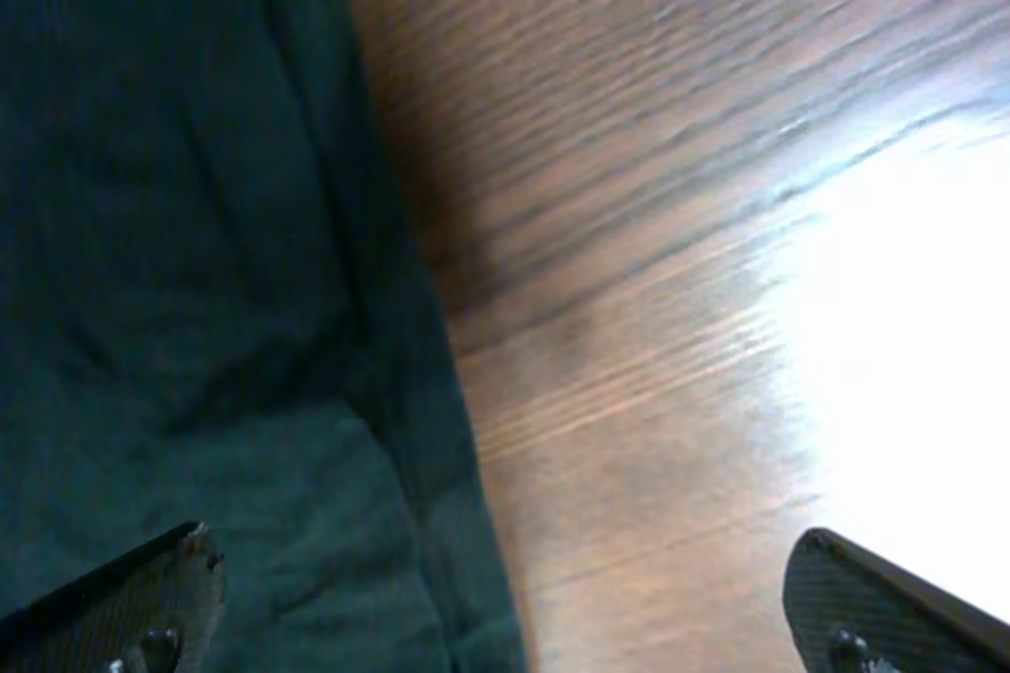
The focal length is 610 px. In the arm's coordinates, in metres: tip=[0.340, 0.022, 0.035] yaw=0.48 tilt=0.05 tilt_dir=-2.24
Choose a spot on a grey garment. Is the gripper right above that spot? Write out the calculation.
Grey garment: pixel (182, 367)
Where the gripper would land: (513, 402)
Gap right in the picture ≈ -0.073 m
Gap up in the picture ≈ 0.007 m
Picture right, in the arm's axes = (cos(yaw), sin(yaw)) = (cos(0.48), sin(0.48)) = (0.887, 0.462)
Picture up, in the arm's axes = (-sin(yaw), cos(yaw)) = (-0.462, 0.887)
Move = gap right × picture right + gap up × picture up = -0.073 × (0.887, 0.462) + 0.007 × (-0.462, 0.887) = (-0.068, -0.028) m
New position = tip + move = (0.340, 0.022) + (-0.068, -0.028) = (0.272, -0.006) m
Length of the move = √((-0.068)² + (-0.028)²) = 0.074 m
Lined up (within 0.02 m)? 0.074 ≥ 0.02, so no
